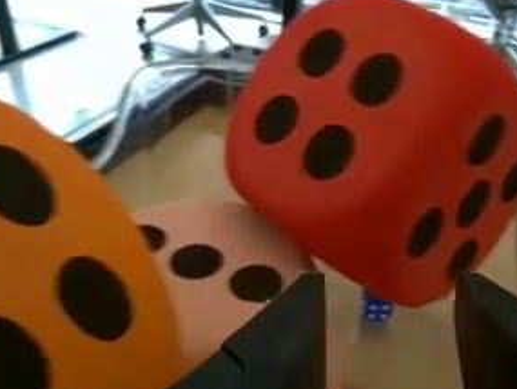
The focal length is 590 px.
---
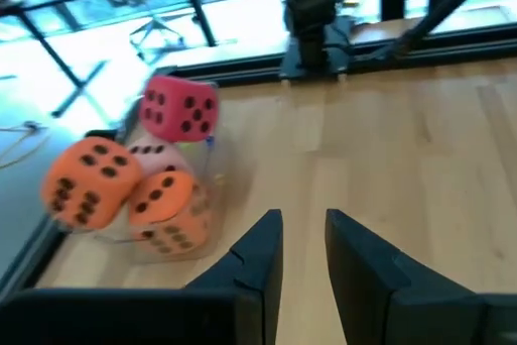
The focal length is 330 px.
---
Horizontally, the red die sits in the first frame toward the right.
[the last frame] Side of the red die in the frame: left.
